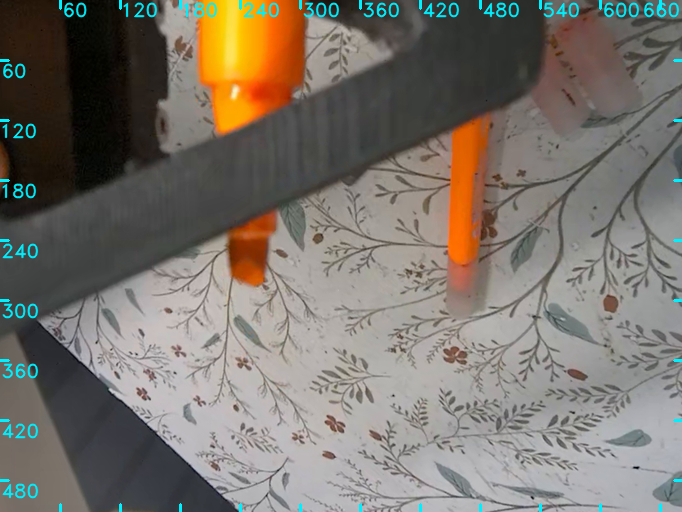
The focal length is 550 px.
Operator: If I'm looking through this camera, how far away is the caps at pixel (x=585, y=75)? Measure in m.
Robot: 0.216
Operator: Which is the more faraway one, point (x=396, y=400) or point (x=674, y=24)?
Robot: point (x=396, y=400)
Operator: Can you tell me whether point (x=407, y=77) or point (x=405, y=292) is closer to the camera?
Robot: point (x=407, y=77)
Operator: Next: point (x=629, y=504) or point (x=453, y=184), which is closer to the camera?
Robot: point (x=453, y=184)
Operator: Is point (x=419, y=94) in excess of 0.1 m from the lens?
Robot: no
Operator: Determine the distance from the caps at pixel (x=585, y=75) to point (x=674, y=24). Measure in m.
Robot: 0.033
